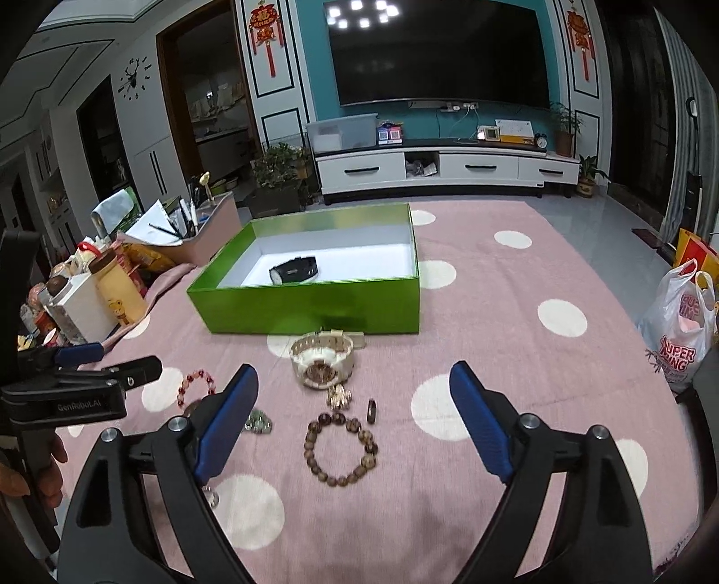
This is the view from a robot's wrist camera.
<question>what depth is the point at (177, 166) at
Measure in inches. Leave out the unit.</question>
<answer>82.5</answer>
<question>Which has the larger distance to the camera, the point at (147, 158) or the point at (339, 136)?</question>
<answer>point at (147, 158)</answer>
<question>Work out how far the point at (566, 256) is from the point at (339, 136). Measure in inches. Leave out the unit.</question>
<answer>66.4</answer>
